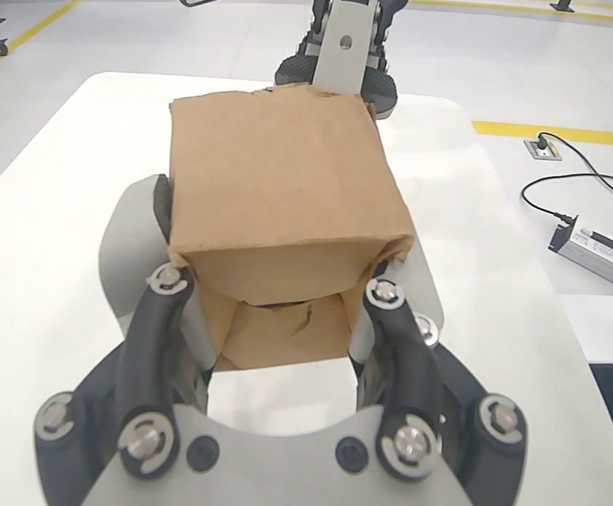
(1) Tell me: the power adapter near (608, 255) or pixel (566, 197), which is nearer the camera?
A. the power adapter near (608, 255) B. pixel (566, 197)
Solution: A
